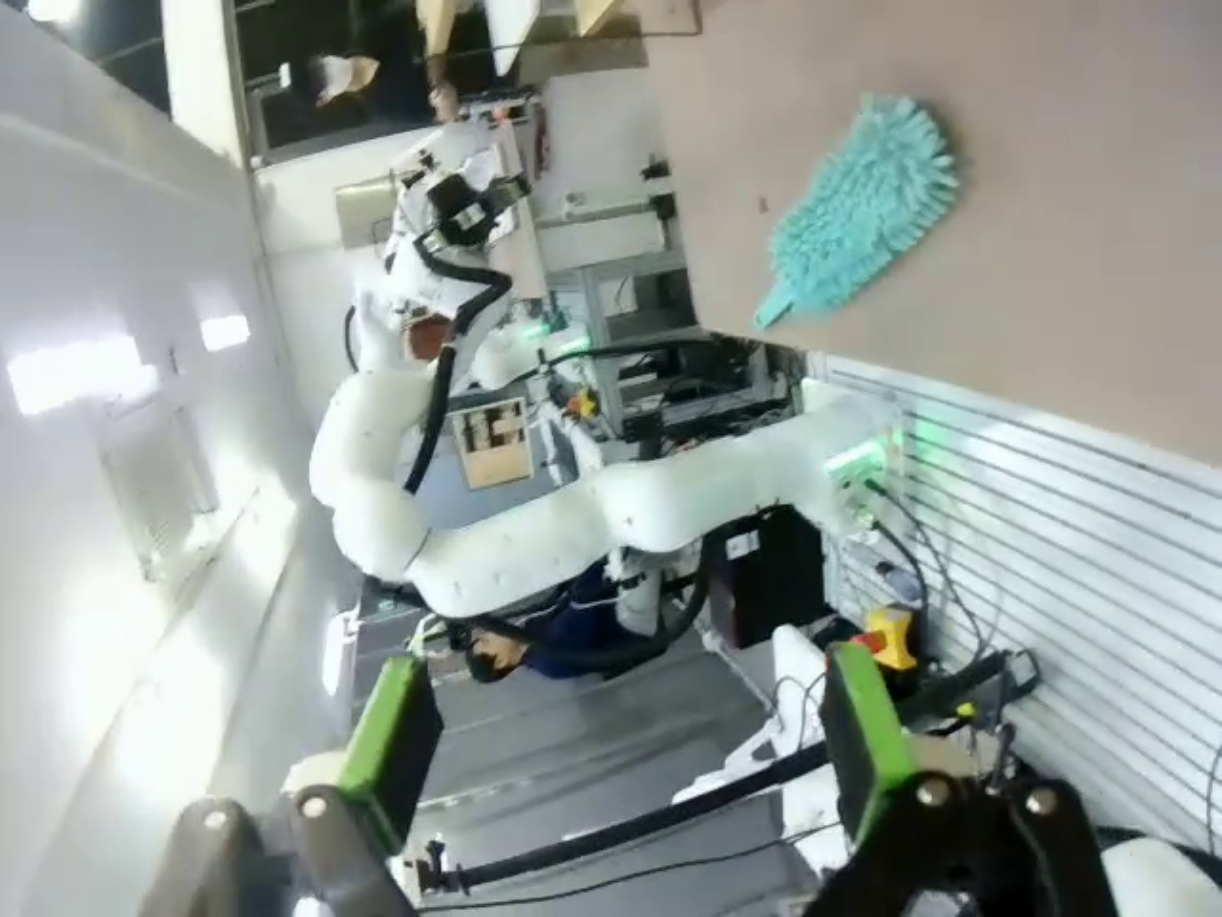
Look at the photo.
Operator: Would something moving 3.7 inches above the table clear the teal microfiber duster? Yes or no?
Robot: Yes
